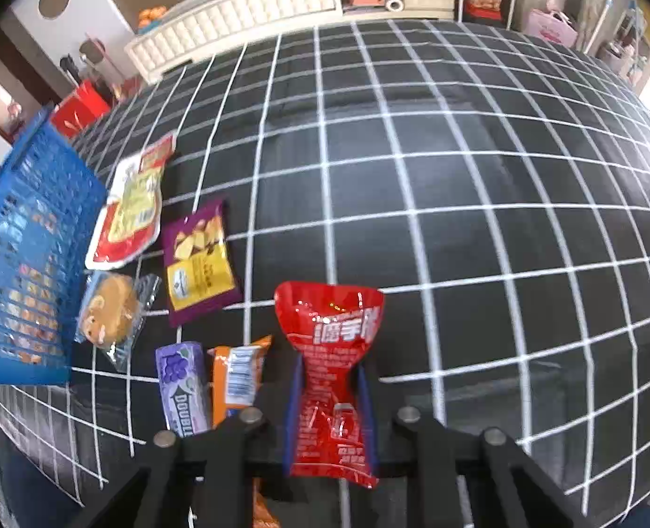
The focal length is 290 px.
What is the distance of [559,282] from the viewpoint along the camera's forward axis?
0.135 metres

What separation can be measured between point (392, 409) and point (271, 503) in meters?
0.113

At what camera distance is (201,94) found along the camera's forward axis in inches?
11.17

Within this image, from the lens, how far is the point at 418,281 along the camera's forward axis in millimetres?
154

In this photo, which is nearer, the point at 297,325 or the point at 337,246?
the point at 297,325

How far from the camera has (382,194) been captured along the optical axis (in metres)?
0.179

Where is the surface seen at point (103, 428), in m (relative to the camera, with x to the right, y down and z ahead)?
(-0.181, 0.127, 0.151)

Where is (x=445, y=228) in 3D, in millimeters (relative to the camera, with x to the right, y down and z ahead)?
(73, -22, 163)

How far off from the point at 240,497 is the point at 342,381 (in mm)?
64

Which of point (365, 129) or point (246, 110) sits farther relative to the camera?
point (246, 110)

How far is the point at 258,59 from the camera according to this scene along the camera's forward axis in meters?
0.291

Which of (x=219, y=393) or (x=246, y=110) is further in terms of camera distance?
(x=246, y=110)

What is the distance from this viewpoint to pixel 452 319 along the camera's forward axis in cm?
14.2

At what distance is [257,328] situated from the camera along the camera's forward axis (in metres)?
0.161

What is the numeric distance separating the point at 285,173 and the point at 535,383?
213 millimetres

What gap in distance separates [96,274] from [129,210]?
68mm

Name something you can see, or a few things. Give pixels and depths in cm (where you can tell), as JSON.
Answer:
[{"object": "table", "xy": [469, 202], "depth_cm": 16.6}, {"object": "purple gum box", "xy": [184, 390], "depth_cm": 13.2}, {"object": "blue plastic basket", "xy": [12, 268]}, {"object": "red snack packet", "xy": [330, 371], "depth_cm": 10.2}, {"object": "orange wrapper", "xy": [236, 376], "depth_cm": 12.9}]

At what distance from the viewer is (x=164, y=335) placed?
0.170 m
